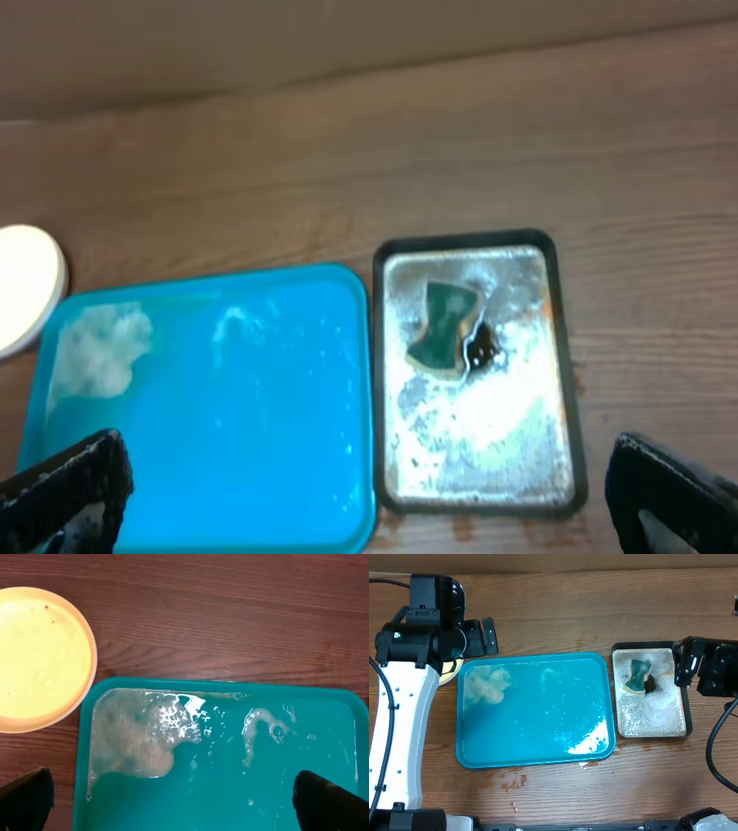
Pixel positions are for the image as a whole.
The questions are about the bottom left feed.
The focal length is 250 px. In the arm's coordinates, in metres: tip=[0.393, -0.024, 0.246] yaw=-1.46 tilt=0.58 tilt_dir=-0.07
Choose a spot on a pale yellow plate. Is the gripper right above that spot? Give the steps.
Pale yellow plate: at (17, 658)
Going straight down, the gripper lands at: (152, 738)
Offset right in the picture ~ -0.179 m
Offset up in the picture ~ 0.104 m
Picture right, in the arm's axes = (cos(yaw), sin(yaw)) = (cos(-1.46), sin(-1.46)) = (0.111, -0.994)
Picture up, in the arm's axes = (-sin(yaw), cos(yaw)) = (0.994, 0.111)
Move = offset right * picture right + offset up * picture up = -0.179 * (0.111, -0.994) + 0.104 * (0.994, 0.111) = (0.084, 0.189) m
Target = tip + move = (0.393, -0.024) + (0.084, 0.189) = (0.477, 0.165) m
Distance to move = sqrt(0.084**2 + 0.189**2) = 0.207 m
Lined up (within 0.02 m)? 0.207 >= 0.02, so no
